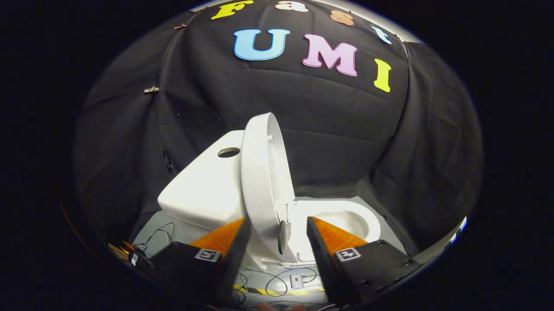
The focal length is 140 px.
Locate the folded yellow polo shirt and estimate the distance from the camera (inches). not found
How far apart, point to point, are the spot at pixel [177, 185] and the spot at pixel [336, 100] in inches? 34.0 inches
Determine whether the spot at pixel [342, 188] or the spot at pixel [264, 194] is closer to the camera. the spot at pixel [264, 194]
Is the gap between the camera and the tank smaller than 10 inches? yep
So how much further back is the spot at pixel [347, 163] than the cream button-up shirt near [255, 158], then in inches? cream button-up shirt not found
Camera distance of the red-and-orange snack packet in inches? not in the image
